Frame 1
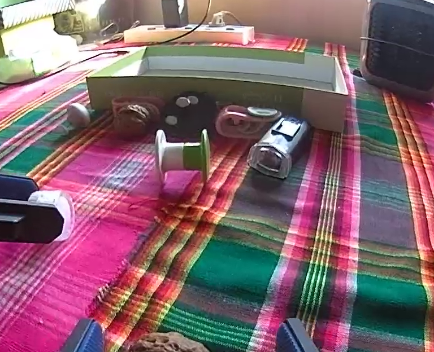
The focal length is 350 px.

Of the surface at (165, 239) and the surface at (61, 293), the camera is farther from the surface at (165, 239).
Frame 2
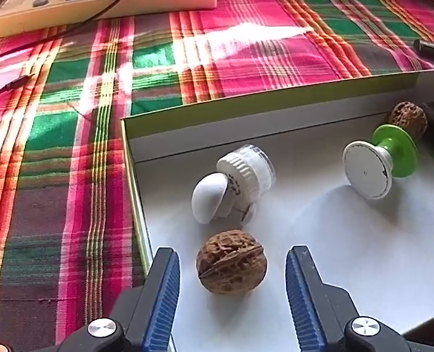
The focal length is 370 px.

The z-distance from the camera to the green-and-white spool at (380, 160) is 173 mm.
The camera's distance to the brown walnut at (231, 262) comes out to 146 mm.
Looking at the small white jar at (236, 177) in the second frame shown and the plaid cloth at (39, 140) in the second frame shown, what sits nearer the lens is the small white jar.
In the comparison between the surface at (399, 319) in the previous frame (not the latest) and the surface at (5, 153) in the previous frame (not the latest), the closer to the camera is the surface at (399, 319) in the previous frame (not the latest).
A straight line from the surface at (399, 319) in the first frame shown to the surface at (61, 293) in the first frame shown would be 155 mm long.
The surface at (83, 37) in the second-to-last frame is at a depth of 733 mm.
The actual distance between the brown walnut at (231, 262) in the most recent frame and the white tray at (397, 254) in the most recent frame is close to 91 mm.
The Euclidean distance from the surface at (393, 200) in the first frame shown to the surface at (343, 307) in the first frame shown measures 99 mm.
